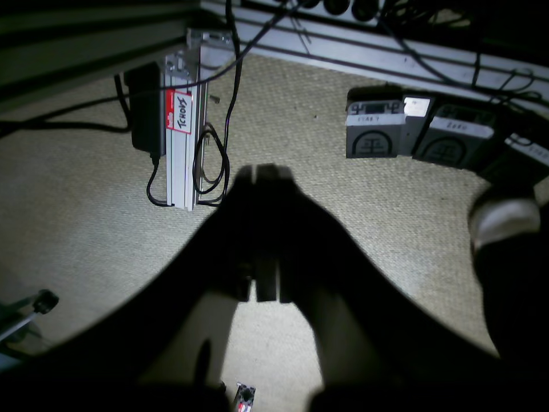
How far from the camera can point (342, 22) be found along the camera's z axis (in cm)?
44.0

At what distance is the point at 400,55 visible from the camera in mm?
458

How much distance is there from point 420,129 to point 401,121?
36mm

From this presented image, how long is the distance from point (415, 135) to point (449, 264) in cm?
37.6

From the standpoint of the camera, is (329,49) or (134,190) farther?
(134,190)

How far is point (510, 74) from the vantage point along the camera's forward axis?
432 millimetres

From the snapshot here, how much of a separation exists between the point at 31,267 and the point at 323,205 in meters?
1.122

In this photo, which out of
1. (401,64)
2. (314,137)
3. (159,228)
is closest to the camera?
(401,64)

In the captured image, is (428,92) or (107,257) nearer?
(428,92)

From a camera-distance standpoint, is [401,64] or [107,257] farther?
[107,257]

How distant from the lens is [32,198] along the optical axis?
957 millimetres

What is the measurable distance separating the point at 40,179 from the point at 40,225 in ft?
0.636

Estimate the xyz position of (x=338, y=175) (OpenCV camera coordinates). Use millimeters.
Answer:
(138, -65, 682)

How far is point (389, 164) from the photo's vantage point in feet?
2.127

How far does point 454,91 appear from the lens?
48.0cm

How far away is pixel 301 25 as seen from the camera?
457 millimetres

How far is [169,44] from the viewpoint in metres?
0.399

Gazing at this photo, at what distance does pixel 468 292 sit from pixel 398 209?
1.022 feet

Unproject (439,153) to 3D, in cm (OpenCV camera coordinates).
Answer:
(29.1, -9.3, 55.4)

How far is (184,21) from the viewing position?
0.419 meters

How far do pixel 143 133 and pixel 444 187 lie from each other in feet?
2.057

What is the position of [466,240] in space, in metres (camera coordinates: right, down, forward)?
(0.437, 0.077, 0.713)

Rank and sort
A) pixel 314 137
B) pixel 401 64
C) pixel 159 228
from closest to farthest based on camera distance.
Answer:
1. pixel 401 64
2. pixel 314 137
3. pixel 159 228
